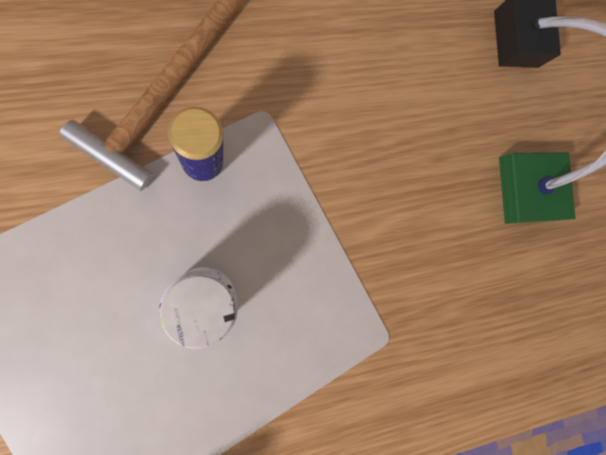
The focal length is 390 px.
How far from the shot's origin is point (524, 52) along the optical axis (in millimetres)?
573

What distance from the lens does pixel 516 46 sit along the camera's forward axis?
0.575 m

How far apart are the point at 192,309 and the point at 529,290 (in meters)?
0.506

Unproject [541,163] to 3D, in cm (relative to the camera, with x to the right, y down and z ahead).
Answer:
(35.5, -9.5, 58.4)

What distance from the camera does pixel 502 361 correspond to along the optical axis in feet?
1.929

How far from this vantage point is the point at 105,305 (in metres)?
0.482

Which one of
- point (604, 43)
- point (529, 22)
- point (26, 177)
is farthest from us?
point (604, 43)

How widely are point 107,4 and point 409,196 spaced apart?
0.477 m

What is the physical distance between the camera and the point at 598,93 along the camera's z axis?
2.136 ft

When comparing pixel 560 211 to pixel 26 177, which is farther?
pixel 560 211

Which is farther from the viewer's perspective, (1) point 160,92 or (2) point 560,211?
(2) point 560,211

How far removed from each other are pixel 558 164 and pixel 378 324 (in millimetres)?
364

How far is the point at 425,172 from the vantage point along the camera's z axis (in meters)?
0.580

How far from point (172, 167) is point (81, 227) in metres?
0.131

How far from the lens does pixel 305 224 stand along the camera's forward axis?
538mm

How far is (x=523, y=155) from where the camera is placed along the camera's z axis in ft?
1.899

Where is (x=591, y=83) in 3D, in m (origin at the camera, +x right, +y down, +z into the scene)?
(0.477, -0.239, 0.649)

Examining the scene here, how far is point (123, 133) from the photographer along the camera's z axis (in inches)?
18.62

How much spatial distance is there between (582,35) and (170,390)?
834mm

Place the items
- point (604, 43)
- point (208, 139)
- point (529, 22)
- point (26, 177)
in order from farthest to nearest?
point (604, 43)
point (529, 22)
point (26, 177)
point (208, 139)

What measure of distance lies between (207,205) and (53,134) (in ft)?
0.668

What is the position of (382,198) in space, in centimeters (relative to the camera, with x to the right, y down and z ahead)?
(11.5, -4.2, 56.4)
